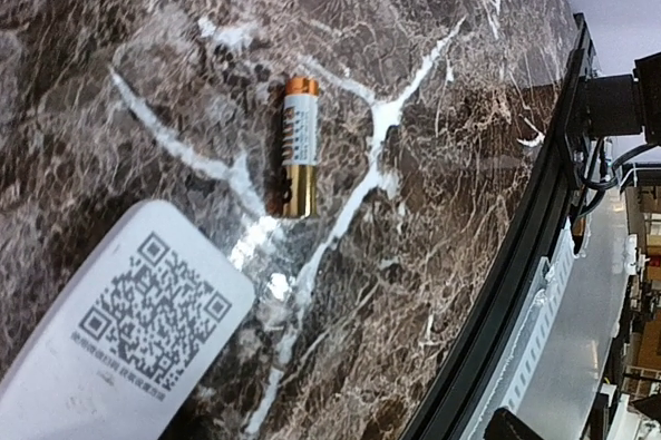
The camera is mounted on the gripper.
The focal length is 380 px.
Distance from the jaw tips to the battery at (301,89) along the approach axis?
5 cm

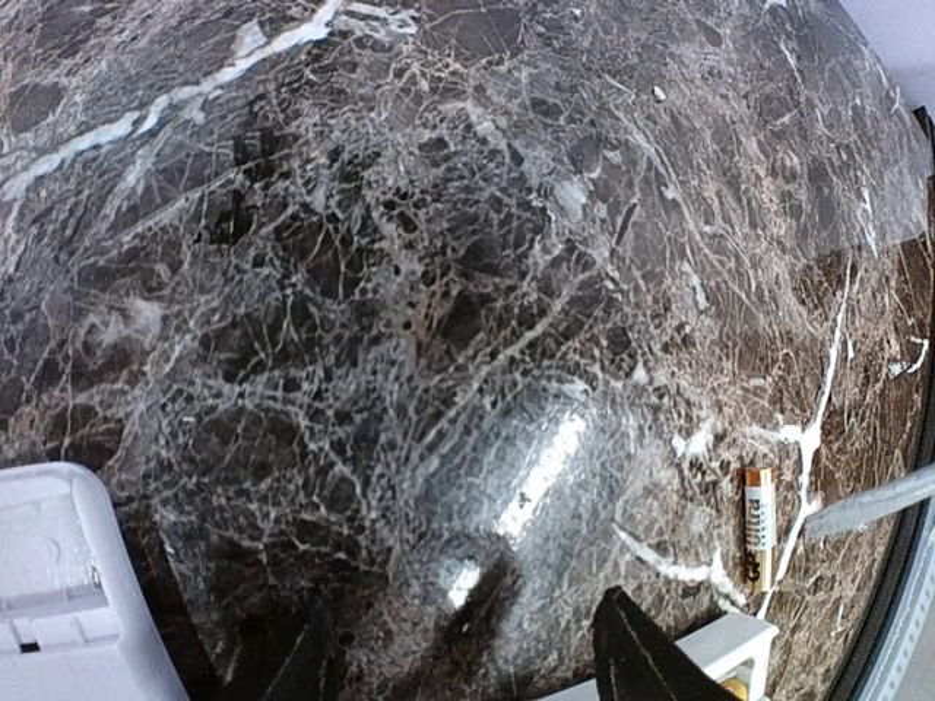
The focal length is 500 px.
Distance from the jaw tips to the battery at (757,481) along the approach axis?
4 cm

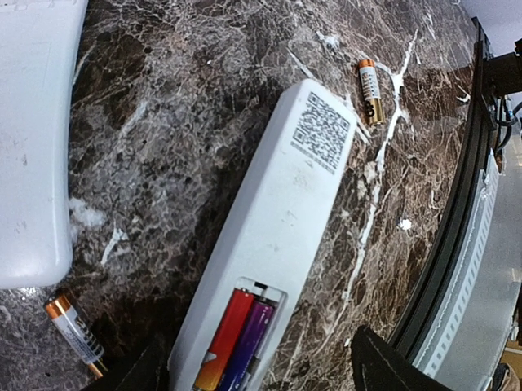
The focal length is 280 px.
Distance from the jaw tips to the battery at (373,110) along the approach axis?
10 cm

